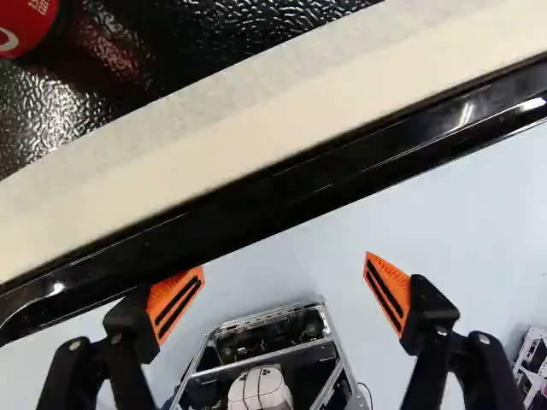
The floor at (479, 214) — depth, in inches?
36.9 inches
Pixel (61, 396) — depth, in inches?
3.0 inches
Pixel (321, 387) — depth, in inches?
23.3 inches
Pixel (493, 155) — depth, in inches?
35.3 inches
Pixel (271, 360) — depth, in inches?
26.5 inches
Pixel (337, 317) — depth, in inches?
39.0 inches
